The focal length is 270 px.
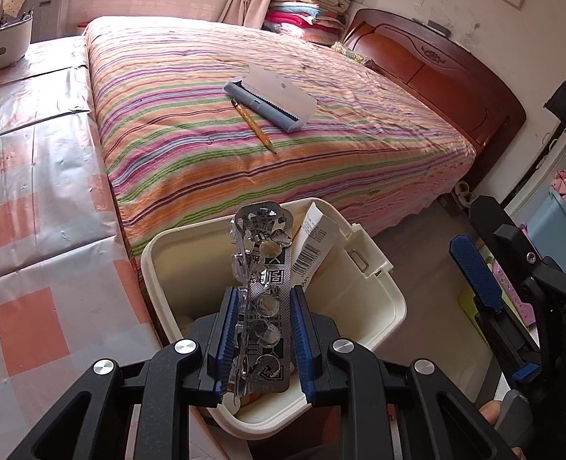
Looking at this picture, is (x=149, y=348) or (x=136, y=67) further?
(x=136, y=67)

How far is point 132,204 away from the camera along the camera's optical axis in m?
0.25

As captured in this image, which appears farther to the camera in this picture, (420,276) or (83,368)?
(420,276)

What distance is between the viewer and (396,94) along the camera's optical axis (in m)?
1.34

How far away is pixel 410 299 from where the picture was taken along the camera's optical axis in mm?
1020

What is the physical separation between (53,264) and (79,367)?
0.277 feet

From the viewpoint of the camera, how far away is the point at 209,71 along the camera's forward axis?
0.48 meters

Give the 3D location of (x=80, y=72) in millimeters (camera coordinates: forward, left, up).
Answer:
(352, 394, 318)

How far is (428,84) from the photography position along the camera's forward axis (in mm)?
1611

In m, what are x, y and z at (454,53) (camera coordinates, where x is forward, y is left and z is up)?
(1.411, -1.348, 1.336)

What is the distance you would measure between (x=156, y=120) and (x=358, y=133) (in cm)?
39.7

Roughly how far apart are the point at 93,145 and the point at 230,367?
30.4 cm

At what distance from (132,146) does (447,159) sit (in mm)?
1095

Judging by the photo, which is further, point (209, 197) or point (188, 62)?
point (188, 62)

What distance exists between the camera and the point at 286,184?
1.179 feet

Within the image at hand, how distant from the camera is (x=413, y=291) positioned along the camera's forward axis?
1059 millimetres

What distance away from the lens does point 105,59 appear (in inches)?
17.69
